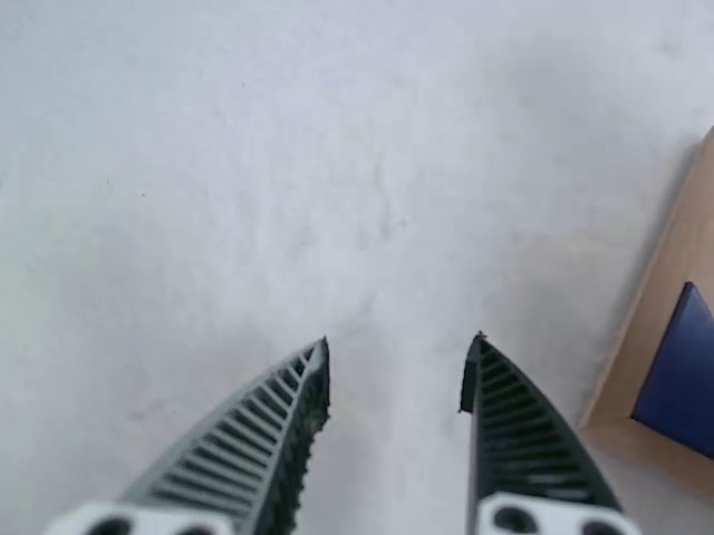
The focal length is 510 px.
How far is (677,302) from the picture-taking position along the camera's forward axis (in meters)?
0.146

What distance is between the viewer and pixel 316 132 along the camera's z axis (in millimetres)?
188

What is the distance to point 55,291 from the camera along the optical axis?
176 millimetres

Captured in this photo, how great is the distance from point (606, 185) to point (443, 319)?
0.233 feet

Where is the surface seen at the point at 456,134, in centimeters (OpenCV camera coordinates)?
(4.0, -4.5, 18.1)

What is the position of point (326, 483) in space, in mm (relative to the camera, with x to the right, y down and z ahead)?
(-6, 64, 147)

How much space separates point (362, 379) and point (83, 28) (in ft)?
0.617

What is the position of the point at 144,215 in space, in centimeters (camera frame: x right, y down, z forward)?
(-7.2, -1.6, 18.2)

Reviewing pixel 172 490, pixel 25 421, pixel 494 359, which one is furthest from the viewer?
pixel 25 421

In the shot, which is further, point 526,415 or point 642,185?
point 642,185

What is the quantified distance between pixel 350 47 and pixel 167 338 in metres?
0.129

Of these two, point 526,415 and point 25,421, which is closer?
point 526,415

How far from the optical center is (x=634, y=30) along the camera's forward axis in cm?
19.0

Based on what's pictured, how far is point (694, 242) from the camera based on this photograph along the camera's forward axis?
0.153 metres

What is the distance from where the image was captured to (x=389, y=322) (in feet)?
0.526

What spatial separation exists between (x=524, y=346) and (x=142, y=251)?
0.130 m

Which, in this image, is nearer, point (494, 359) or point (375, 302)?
point (494, 359)

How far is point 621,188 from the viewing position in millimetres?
167

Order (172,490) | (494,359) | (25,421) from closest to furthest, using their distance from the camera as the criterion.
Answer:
(172,490), (494,359), (25,421)

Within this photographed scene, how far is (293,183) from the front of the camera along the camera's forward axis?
0.181 m

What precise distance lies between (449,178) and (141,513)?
0.136 meters

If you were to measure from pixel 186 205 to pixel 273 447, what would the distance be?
11.2cm

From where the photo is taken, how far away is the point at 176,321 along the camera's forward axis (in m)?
0.168
